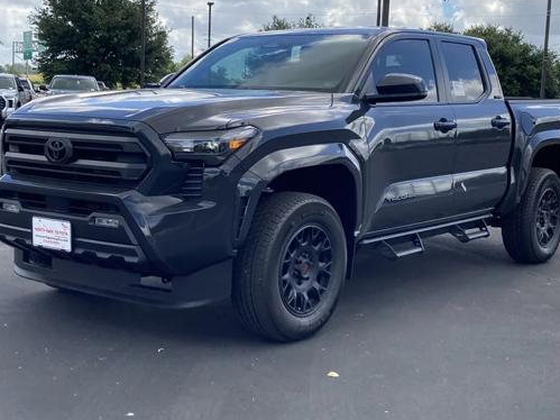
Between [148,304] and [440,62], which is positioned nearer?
[148,304]

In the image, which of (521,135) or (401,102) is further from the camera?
(521,135)

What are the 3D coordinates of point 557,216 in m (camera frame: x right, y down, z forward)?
(2.54, 0.06, 7.23)

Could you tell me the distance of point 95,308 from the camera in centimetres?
530

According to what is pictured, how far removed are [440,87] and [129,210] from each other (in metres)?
2.93

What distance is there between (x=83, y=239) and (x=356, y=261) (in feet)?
10.8

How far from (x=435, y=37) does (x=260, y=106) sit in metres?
2.20

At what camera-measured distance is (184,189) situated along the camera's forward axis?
4151 mm

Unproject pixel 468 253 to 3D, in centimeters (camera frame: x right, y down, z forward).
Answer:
(180, 41, 752)

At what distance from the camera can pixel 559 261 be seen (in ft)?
23.8

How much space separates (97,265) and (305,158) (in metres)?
1.32

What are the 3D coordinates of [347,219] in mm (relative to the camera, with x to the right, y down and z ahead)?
(431, 61, 5059)

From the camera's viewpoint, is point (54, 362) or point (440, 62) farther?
point (440, 62)

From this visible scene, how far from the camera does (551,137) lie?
6931 millimetres

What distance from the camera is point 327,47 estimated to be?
5553 millimetres

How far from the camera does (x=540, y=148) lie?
22.9 ft

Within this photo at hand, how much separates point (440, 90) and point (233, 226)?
2.48 m

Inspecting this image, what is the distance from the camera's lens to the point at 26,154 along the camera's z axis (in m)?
4.61

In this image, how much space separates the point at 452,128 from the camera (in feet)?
19.0

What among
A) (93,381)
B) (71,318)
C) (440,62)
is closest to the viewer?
(93,381)

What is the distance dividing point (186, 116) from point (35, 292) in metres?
2.19

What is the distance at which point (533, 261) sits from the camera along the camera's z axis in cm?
696

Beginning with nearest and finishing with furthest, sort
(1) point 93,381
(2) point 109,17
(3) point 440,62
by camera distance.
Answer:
(1) point 93,381, (3) point 440,62, (2) point 109,17
